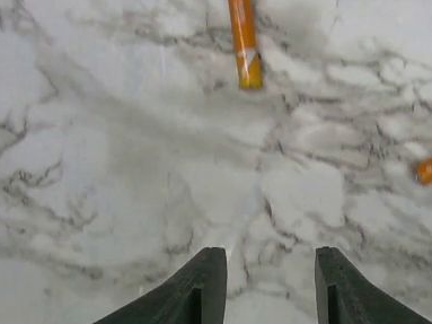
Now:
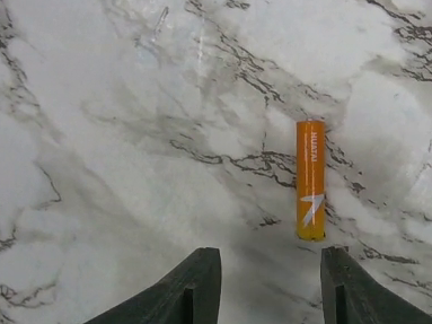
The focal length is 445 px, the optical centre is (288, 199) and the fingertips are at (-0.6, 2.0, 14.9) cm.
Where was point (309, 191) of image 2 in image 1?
[242, 46]
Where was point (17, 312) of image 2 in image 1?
[34, 191]
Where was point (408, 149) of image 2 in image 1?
[320, 8]
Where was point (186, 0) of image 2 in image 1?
out of view
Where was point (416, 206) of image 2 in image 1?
[334, 53]
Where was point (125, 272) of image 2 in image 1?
[114, 144]
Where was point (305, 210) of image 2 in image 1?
[242, 64]
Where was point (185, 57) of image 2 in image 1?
out of view
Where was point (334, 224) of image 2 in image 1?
[270, 78]
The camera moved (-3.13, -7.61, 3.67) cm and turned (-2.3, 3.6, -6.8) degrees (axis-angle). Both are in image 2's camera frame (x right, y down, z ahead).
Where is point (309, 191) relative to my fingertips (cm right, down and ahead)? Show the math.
Match in image 1: (242, 46)
Lens distortion: small
Corrected for the turn = (242, 46) rotated by (2.3, -3.6, 6.8) degrees = (233, 18)
Parallax in y = 18 − 191 = -173 px
Pixels from centre = 18 − 199 = -181 px
Depth = (focal length × move down − pixels from centre × move ahead) / parallax = (445 × (-7.61) − (-181) × 3.67) / (-173) = (-3386.45 − (-664.27)) / (-173) = -2722.18 / (-173) = 15.7 cm
Right of the camera = (x − centre x) × depth / focal length = (309 − 288) × 15.7 / 445 = 0.7 cm
Down from the camera = (y − centre y) × depth / focal length = (191 − 199) × 15.7 / 445 = -0.3 cm
Offset = (right, down, depth) − fingertips = (0.7, -0.3, 15.7) − (-0.6, 2.0, 14.9) = (1.3, -2.3, 0.8) cm
Between the fingers? no
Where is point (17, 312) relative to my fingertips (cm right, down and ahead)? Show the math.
Match in image 1: (34, 191)
Lens distortion: small
Corrected for the turn = (34, 191) rotated by (2.3, -3.6, 6.8) degrees = (-1, 139)
Parallax in y = 139 − 312 = -173 px
Pixels from centre = 139 − 199 = -60 px
Depth = (focal length × move down − pixels from centre × move ahead) / parallax = (445 × (-7.61) − (-60) × 3.67) / (-173) = (-3386.45 − (-220.2)) / (-173) = -3166.25 / (-173) = 18.3 cm
Right of the camera ≈ -11.3 cm
Down from the camera ≈ 4.7 cm
Offset = (right, down, depth) − fingertips = (-11.3, 4.7, 18.3) − (-0.6, 2.0, 14.9) = (-10.7, 2.7, 3.4) cm
Between the fingers? no
